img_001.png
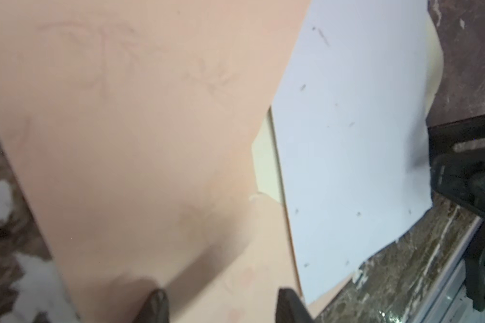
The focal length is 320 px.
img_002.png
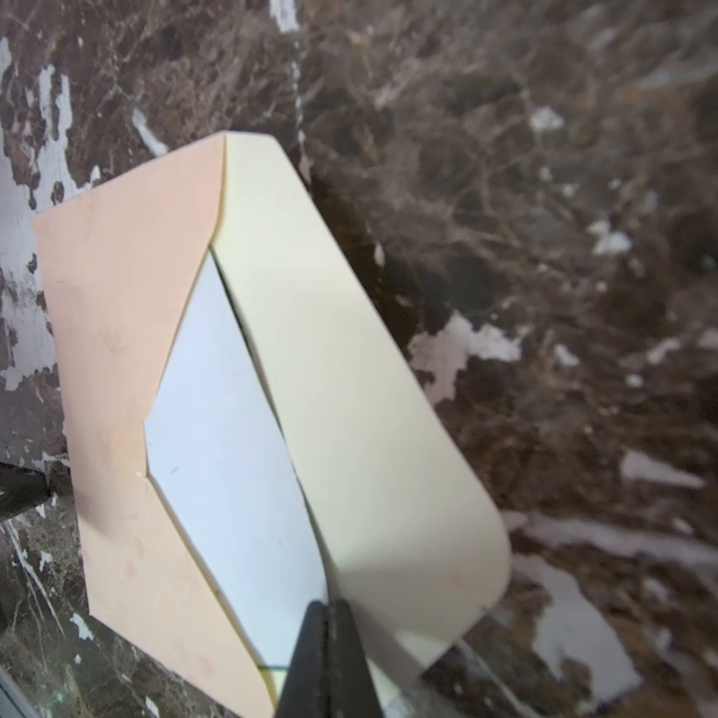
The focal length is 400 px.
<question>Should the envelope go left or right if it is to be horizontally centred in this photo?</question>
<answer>Right.</answer>
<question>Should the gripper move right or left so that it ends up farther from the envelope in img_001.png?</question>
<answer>Right.</answer>
